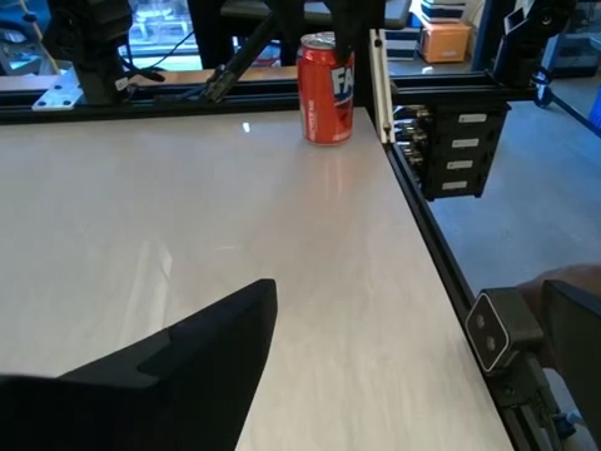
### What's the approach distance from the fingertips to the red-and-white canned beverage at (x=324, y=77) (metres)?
Looks like 0.402 metres.

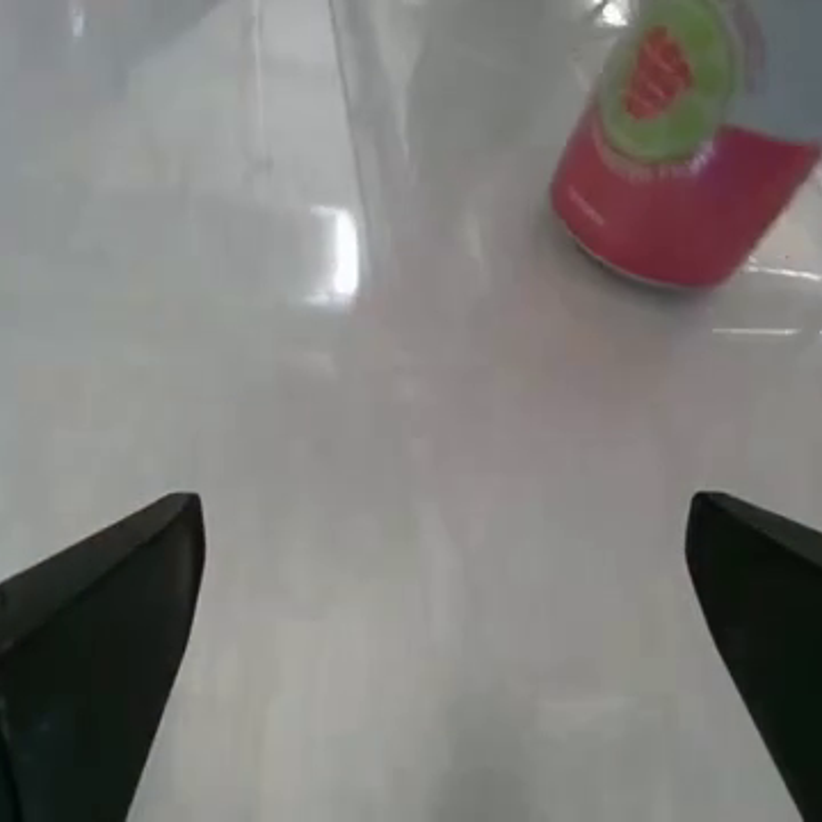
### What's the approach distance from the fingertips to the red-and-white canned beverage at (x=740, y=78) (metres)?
Looks like 0.102 metres.

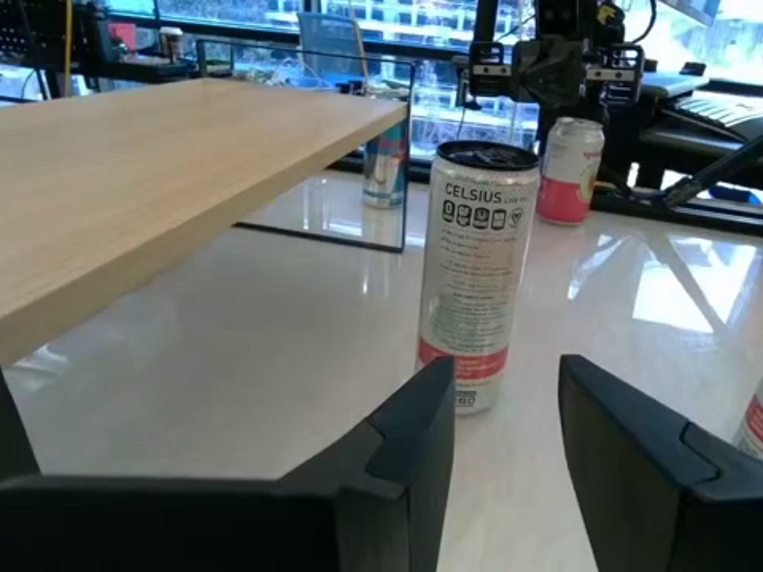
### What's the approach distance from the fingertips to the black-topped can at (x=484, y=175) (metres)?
Looks like 0.154 metres.

